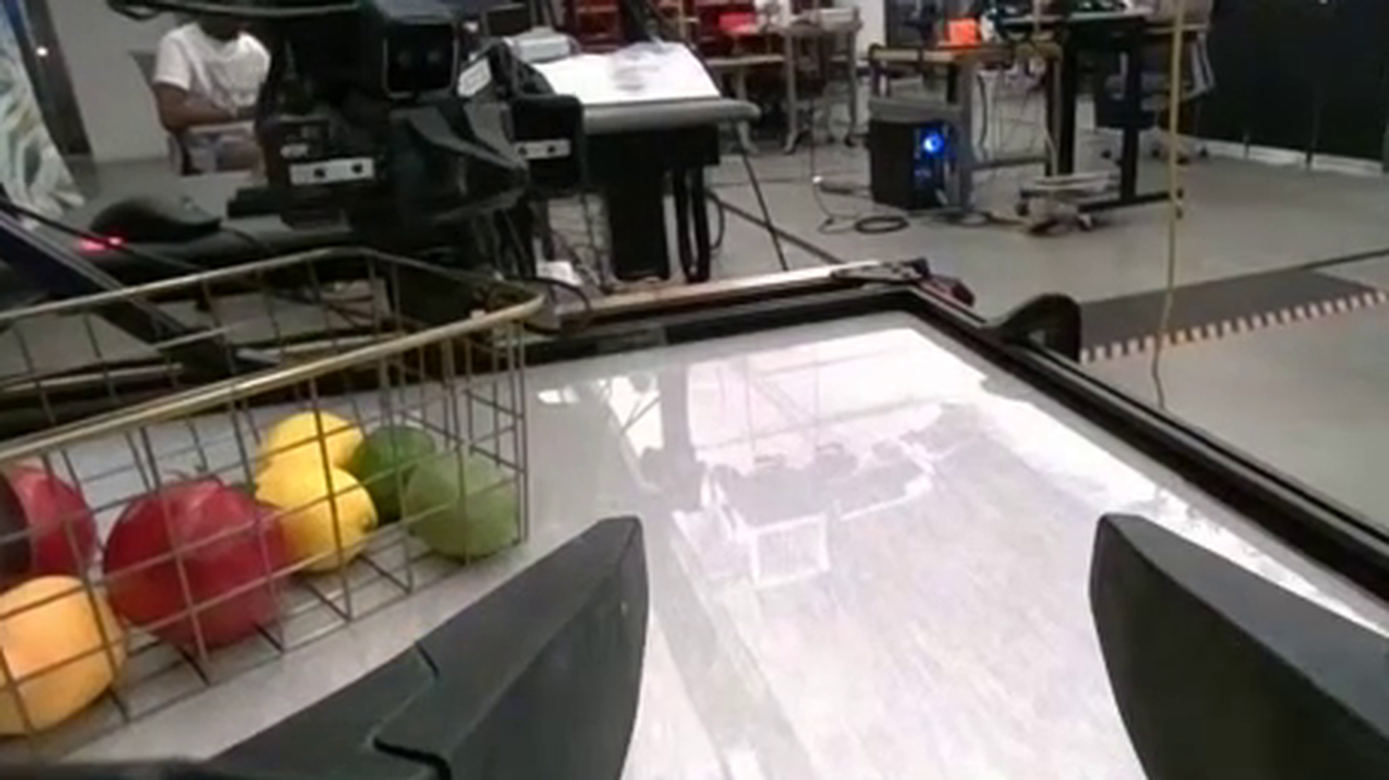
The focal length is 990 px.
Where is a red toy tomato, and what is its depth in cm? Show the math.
Pixel: (196, 546)
Opposite edges: (166, 641), (228, 485)
Span in pixels = sqrt((228 - 166)**2 + (641 - 485)**2) = 168 px
Actual span ~ 6.7 cm
Depth = focal length * actual span / span in pixels = 990 * 6.7 / 168 = 39.5 cm
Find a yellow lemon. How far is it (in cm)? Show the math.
Pixel: (324, 510)
Opposite edges: (289, 458), (350, 556)
Span in pixels = sqrt((350 - 289)**2 + (556 - 458)**2) = 115 px
Actual span ~ 5.6 cm
Depth = focal length * actual span / span in pixels = 990 * 5.6 / 115 = 48.2 cm
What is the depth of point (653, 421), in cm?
63.1
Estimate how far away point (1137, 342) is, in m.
2.881
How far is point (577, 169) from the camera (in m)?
0.628
